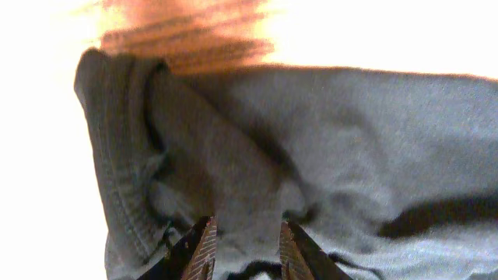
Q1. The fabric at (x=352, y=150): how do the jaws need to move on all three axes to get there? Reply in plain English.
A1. 5.1 centimeters to the right, 1.4 centimeters up and 3.8 centimeters forward, relative to the hand.

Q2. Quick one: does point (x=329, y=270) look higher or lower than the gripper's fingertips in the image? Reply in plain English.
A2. Point (x=329, y=270) is lower in the image.

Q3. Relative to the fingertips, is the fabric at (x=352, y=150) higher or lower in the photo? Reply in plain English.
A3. In the photo, the fabric at (x=352, y=150) appears higher than the fingertips.

